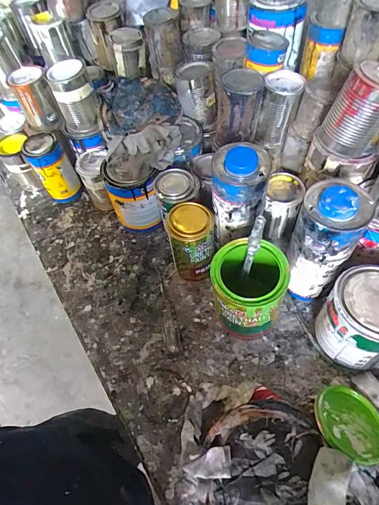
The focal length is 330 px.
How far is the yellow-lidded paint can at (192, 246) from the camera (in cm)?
53.8
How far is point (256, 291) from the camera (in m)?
0.442
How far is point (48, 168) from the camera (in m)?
0.629
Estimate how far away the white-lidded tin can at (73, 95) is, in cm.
60.1
